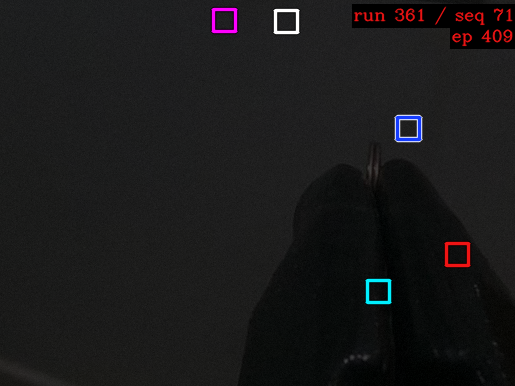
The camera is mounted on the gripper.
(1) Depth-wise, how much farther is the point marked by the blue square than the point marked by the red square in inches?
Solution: With the point marked by the red square set to zero depth, the point marked by the blue square sits at 19.0 inches.
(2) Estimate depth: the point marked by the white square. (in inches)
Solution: The distance between the lens and the point marked by the white square is 21.8 inches.
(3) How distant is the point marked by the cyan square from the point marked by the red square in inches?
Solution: Measured in 3D, the distance from the point marked by the red square to the point marked by the cyan square is 0.4 inches.
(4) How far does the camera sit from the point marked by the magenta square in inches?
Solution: The camera depth at the point marked by the magenta square is 22.9 inches.
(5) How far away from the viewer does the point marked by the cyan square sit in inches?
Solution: The distance between the lens and the point marked by the cyan square is 2.5 inches.
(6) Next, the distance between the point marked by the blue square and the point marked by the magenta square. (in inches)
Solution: Straight-line distance, the point marked by the blue square to the point marked by the magenta square: 9.2 inches.
